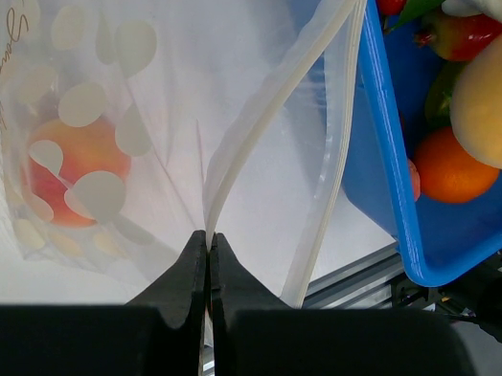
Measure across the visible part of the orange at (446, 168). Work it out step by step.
True span ≈ 6.9 cm
Edges: (420, 145), (477, 196)
Span in pixels = √((477 − 420)² + (196 − 145)²) = 76 px
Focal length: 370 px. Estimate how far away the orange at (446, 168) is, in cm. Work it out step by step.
Distance from the camera = focal length × true span / span in pixels = 370 × 6.9 / 76 = 33.6 cm
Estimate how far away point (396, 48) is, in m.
0.365
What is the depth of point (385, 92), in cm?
23.7
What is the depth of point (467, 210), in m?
0.358
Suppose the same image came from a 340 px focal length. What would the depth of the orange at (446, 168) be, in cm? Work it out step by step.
Distance from the camera = focal length × true span / span in pixels = 340 × 6.9 / 76 = 30.9 cm
